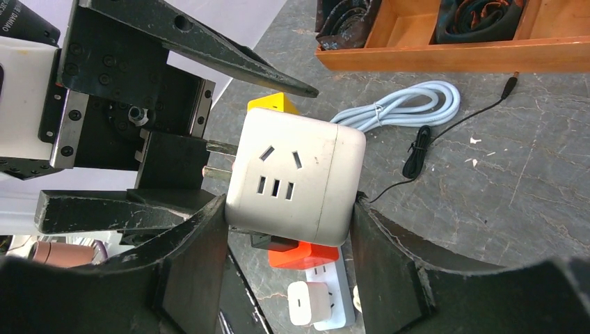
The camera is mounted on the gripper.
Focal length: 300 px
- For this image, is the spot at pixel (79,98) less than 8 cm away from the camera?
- no
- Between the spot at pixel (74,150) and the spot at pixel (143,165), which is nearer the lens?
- the spot at pixel (74,150)
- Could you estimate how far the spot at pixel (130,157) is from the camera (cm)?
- 20 cm
